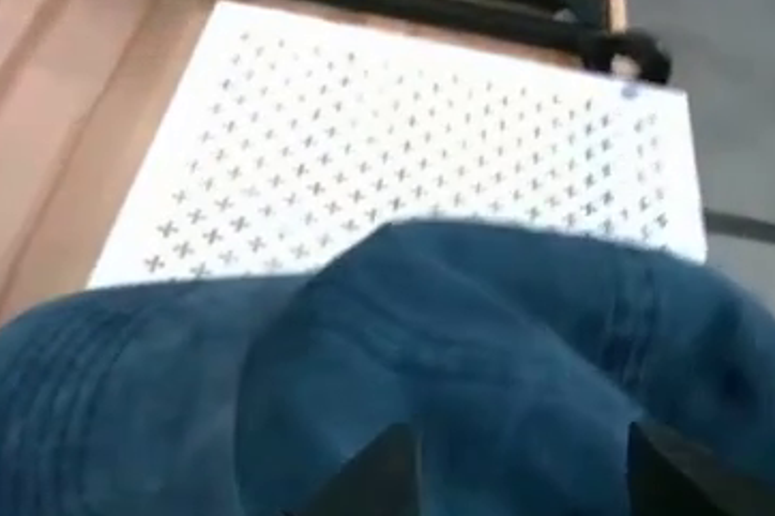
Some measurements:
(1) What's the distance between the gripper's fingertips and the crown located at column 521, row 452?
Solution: 0.062 m
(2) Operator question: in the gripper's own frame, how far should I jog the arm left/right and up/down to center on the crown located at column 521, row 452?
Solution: right by 0.001 m, down by 0.030 m
